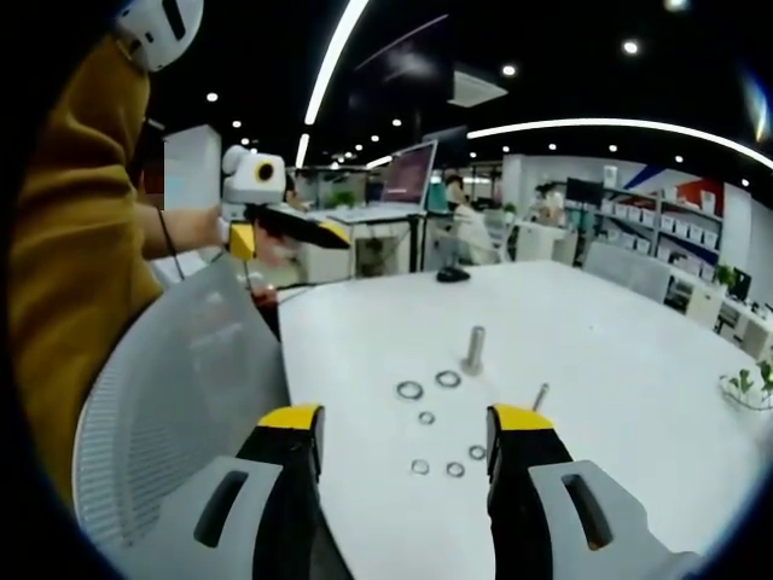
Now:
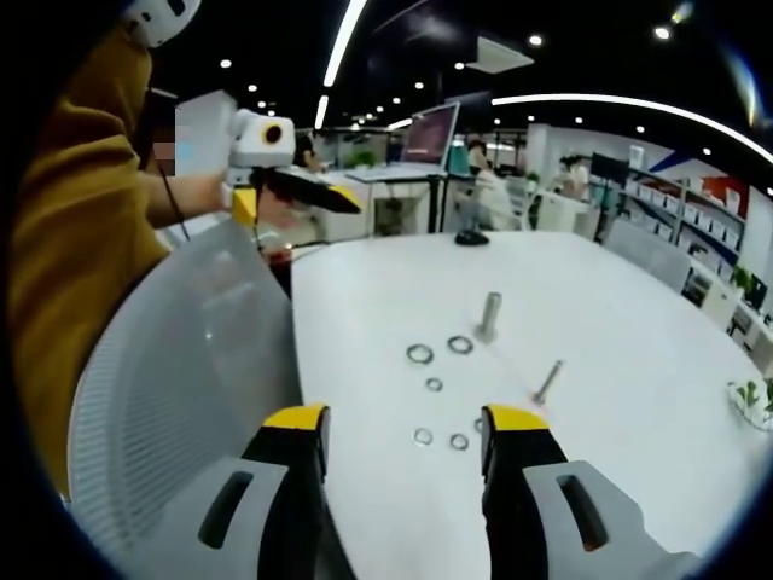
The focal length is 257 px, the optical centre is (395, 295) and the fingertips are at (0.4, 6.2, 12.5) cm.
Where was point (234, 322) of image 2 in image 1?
[225, 361]
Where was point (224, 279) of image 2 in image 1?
[214, 319]
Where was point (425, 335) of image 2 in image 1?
[414, 372]
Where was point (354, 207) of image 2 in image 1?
[344, 243]
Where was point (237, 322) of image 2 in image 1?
[228, 361]
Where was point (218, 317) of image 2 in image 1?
[210, 356]
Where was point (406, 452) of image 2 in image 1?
[404, 482]
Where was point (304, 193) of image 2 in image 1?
[295, 231]
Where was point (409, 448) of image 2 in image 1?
[407, 478]
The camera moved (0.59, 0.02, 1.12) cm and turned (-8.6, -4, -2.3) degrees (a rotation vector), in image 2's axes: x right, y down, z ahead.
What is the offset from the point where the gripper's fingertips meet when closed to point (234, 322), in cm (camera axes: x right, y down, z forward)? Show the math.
Match in image 1: (225, 361)
Lens distortion: too large to triangulate
Depth by eye ~ 24.9 cm
Right of the camera ~ -18.3 cm
Down from the camera ~ 3.0 cm
From the fingertips = (right, down, depth) - fingertips = (-18.3, 3.0, 24.9) - (0.4, 6.2, 12.5) = (-18.7, -3.2, 12.4) cm
Between the fingers? no
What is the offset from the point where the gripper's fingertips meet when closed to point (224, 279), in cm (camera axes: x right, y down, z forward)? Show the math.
Match in image 1: (214, 319)
Lens distortion: too large to triangulate
Depth by eye ~ 25.1 cm
Right of the camera ~ -20.1 cm
Down from the camera ~ -1.8 cm
From the fingertips = (right, down, depth) - fingertips = (-20.1, -1.8, 25.1) - (0.4, 6.2, 12.5) = (-20.5, -8.0, 12.6) cm
Between the fingers? no
